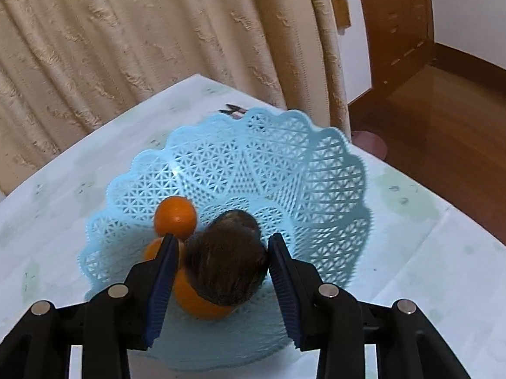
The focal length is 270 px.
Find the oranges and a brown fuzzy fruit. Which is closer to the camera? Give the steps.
Oranges: at (175, 216), depth ≈ 21.0 cm
Brown fuzzy fruit: at (228, 272), depth ≈ 10.2 cm
Comparison: 10.2 < 21.0
Answer: brown fuzzy fruit
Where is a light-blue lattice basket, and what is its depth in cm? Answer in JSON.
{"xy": [293, 167], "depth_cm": 22.0}
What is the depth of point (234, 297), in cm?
10.2
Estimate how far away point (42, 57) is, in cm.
46.3
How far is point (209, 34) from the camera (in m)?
0.669
